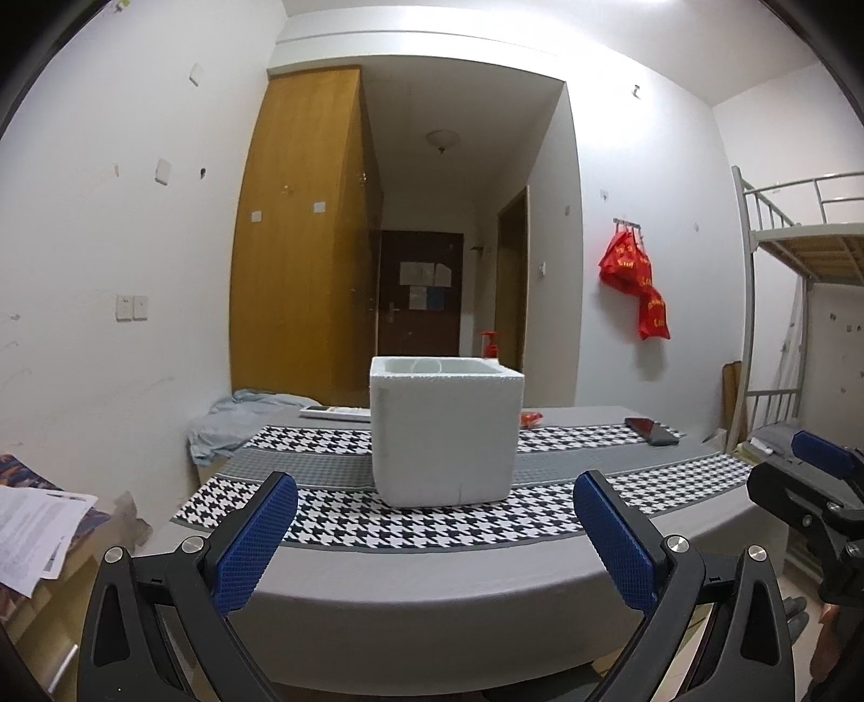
Would panning the wrist camera slightly right bring the black phone nearer the image centre? Return JSON.
=> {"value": "yes"}
With the camera turning leftward, would whatever is at the centre of the current view leave the shot later or earlier than the black phone? Return JSON.
=> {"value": "later"}
